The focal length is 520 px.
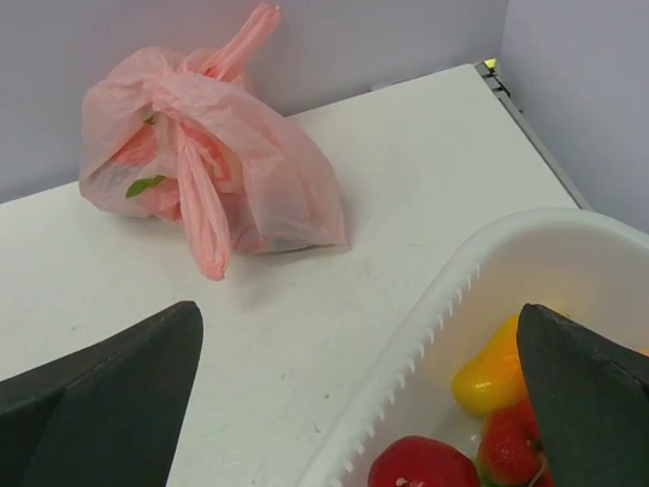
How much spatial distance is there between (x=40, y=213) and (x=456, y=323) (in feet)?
1.685

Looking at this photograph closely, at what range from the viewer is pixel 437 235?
1.774 feet

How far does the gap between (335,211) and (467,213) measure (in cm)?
14.6

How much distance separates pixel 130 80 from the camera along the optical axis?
51.4 cm

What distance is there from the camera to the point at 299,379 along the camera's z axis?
1.562ft

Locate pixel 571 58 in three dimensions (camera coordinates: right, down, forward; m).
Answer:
(0.269, -0.201, 0.548)

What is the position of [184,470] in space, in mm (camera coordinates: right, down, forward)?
(-117, 191, 446)

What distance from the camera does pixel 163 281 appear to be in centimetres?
55.9

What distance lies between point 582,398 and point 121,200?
0.506m

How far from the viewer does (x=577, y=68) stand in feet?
1.782

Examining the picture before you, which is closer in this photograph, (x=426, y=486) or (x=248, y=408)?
(x=426, y=486)

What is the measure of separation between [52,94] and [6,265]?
193mm

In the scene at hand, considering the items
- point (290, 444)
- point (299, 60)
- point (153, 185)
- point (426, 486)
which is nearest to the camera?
point (426, 486)

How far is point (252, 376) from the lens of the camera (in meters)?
0.484

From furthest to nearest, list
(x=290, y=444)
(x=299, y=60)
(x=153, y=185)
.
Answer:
(x=299, y=60)
(x=153, y=185)
(x=290, y=444)

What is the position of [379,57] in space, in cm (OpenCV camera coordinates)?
(7.0, -23.4, 65.5)

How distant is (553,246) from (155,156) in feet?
1.276

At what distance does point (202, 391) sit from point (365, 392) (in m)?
0.221

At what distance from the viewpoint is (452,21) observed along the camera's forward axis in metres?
0.641

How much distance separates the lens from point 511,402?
34.7 cm

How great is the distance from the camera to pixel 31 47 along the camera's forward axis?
535 mm

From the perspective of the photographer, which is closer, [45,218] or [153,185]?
[153,185]

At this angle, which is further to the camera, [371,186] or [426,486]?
[371,186]
